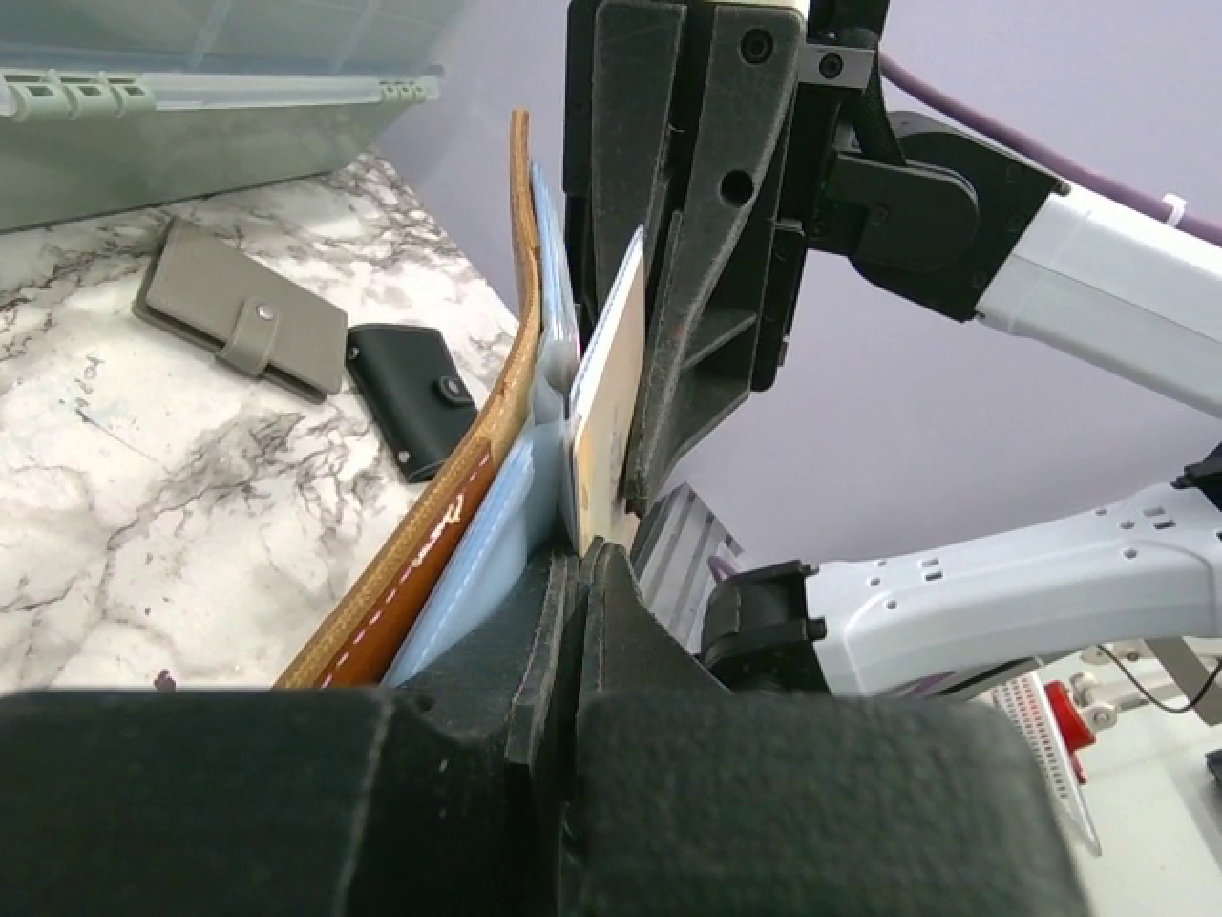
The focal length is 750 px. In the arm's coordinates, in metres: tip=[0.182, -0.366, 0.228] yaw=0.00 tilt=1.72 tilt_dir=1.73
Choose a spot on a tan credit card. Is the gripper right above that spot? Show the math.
Tan credit card: at (600, 405)
Going straight down, the gripper lands at: (118, 891)
Error right in the picture ≈ -0.025 m (as if seen from straight overhead; perspective puts the point's pixel right of the landing spot)
Error up in the picture ≈ -0.003 m
Picture right, in the arm's axes = (cos(yaw), sin(yaw)) = (cos(0.00), sin(0.00)) = (1.000, 0.000)
Picture up, in the arm's axes = (-sin(yaw), cos(yaw)) = (0.000, 1.000)
Move = error right × picture right + error up × picture up = -0.025 × (1.000, 0.000) + (-0.003) × (0.000, 1.000) = (-0.025, -0.003) m
Goal = tip + move = (0.182, -0.366) + (-0.025, -0.003) = (0.157, -0.369) m
Distance to move = √((-0.025)² + (-0.003)²) = 0.025 m
Lined up (within 0.02 m)? 0.025 ≥ 0.02, so no
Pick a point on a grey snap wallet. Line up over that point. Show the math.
Grey snap wallet: at (214, 297)
Going straight down, the gripper lands at: (118, 891)
Error right in the picture ≈ -0.098 m (as if seen from straight overhead; perspective puts the point's pixel right of the landing spot)
Error up in the picture ≈ 0.250 m
Picture right, in the arm's axes = (cos(yaw), sin(yaw)) = (cos(0.00), sin(0.00)) = (1.000, 0.000)
Picture up, in the arm's axes = (-sin(yaw), cos(yaw)) = (0.000, 1.000)
Move = error right × picture right + error up × picture up = -0.098 × (1.000, 0.000) + 0.250 × (0.000, 1.000) = (-0.098, 0.250) m
Goal = tip + move = (0.182, -0.366) + (-0.098, 0.250) = (0.084, -0.116) m
Distance to move = √((-0.098)² + 0.250²) = 0.269 m
Already lined up (within 0.02 m)? 0.269 ≥ 0.02, so no
